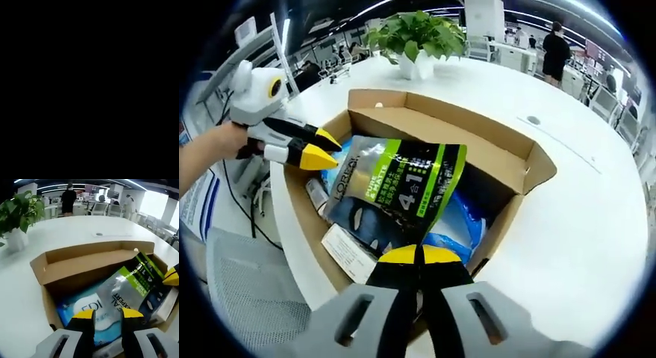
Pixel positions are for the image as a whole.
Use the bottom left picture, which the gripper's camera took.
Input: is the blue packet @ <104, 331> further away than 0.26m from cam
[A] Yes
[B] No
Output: [B] No
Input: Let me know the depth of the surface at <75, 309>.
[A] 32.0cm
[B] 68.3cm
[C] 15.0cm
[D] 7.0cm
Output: [C] 15.0cm
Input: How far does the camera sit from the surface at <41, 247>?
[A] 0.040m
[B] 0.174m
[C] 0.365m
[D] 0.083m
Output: [C] 0.365m
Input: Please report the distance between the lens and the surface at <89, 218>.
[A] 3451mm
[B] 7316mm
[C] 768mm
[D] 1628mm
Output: [C] 768mm
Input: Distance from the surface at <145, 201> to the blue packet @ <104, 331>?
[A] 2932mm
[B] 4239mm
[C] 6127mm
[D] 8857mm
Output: [C] 6127mm
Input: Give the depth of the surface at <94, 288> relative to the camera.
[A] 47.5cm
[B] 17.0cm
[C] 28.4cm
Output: [B] 17.0cm
